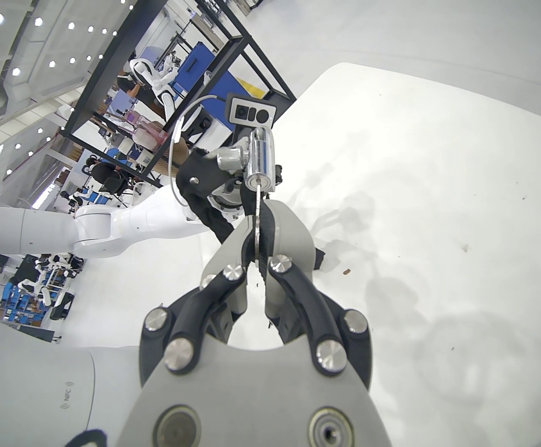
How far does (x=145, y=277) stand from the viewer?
2.36m

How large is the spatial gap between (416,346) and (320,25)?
9.926 ft

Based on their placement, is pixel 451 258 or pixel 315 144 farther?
pixel 315 144

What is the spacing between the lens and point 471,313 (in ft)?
0.58

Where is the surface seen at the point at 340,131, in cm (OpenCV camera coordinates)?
(15.7, -16.9, 40.1)

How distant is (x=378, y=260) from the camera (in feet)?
0.84

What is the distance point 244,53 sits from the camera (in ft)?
3.46

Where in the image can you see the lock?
(261, 157)

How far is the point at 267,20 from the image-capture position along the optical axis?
359.4 centimetres

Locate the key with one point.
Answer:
(258,203)

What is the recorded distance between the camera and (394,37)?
1283 millimetres

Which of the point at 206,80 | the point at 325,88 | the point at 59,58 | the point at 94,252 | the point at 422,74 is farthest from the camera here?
the point at 59,58

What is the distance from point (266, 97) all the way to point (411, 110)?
106.4cm

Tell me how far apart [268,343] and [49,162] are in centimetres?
665.0

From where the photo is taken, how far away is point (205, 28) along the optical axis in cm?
362.7

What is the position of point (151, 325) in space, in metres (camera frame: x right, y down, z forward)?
(-0.038, 0.038, 0.067)

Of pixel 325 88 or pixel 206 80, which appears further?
pixel 206 80

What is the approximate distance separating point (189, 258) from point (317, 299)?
1964 millimetres

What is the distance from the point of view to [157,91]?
263.5 centimetres
